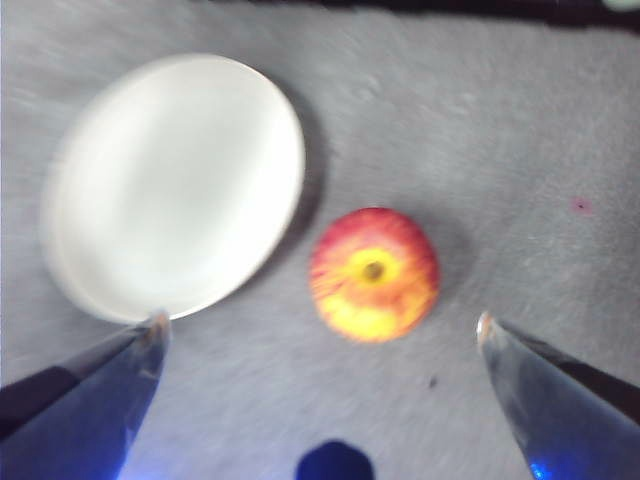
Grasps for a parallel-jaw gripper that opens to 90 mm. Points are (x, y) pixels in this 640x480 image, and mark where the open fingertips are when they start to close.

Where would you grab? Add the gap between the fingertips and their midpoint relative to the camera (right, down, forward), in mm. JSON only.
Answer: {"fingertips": [[318, 331], [440, 228]], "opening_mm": 89, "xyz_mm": [28, 23, 250]}

